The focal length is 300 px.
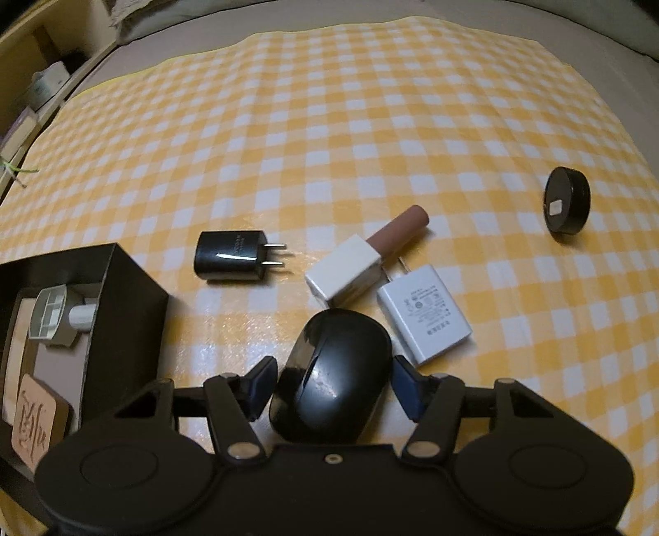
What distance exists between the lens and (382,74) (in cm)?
28.4

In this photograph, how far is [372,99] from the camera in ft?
0.870

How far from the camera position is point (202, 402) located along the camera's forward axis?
0.086 meters

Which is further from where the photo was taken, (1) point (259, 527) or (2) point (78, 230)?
(2) point (78, 230)

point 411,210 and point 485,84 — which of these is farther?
point 485,84

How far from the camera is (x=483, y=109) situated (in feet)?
0.805

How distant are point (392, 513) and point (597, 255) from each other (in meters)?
0.246

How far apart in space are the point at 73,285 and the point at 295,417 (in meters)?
0.212

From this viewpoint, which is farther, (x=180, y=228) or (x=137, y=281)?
(x=180, y=228)

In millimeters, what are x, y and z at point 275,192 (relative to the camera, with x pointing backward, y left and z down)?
(-225, 47, -72)

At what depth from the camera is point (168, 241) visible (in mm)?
220

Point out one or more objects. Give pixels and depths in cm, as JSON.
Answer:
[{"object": "black mouse", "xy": [330, 388], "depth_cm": 12.2}]

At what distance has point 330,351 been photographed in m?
0.129

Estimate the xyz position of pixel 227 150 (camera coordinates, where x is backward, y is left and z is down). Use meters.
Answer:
(-0.257, 0.103, -0.127)

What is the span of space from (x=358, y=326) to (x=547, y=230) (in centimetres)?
16.9

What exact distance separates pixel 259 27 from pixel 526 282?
0.591 metres

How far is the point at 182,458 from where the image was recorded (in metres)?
0.049

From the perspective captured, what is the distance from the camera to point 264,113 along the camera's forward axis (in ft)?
0.904
